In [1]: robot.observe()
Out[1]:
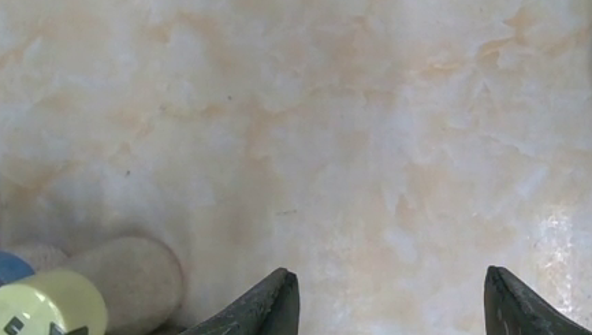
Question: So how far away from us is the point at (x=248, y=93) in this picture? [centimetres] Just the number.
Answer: 37.9

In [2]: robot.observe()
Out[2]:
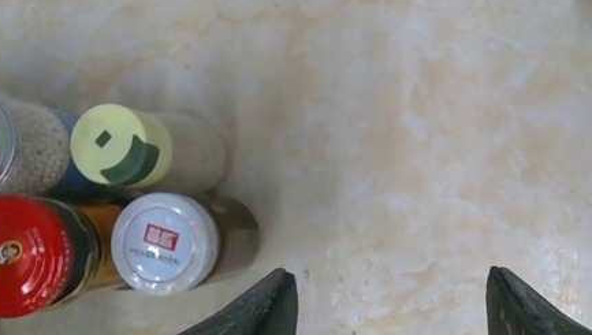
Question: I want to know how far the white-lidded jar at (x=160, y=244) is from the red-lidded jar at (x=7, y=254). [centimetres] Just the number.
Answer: 7.6

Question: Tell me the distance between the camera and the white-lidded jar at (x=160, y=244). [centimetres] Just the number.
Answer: 36.5

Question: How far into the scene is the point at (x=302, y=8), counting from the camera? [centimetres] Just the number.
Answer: 45.5

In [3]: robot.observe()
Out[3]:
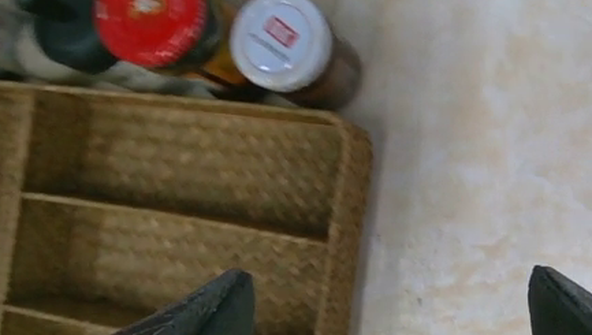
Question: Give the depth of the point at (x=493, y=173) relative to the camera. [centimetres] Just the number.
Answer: 41.4

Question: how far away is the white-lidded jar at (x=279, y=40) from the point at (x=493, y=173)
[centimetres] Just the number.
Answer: 17.6

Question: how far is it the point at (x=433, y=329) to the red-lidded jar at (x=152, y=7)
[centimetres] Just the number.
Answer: 28.3

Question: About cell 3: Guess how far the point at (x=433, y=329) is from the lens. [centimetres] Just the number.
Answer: 41.9

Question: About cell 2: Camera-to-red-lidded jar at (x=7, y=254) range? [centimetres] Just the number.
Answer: 34.3

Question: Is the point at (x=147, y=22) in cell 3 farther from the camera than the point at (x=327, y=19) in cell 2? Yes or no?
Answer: no

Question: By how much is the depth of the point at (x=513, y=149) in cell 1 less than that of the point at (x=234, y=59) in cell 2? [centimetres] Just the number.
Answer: 12.7

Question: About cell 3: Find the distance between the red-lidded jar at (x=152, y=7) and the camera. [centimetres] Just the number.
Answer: 36.2

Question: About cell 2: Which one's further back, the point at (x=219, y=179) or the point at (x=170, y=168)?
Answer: point at (x=219, y=179)

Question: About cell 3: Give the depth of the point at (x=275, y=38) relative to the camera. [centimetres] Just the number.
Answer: 37.7

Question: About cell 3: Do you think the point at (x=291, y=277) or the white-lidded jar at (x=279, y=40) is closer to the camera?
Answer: white-lidded jar at (x=279, y=40)

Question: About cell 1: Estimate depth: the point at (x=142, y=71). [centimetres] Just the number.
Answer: 39.5

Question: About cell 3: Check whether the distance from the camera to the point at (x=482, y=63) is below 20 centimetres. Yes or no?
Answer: no

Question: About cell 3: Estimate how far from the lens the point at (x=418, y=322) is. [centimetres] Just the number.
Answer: 42.4

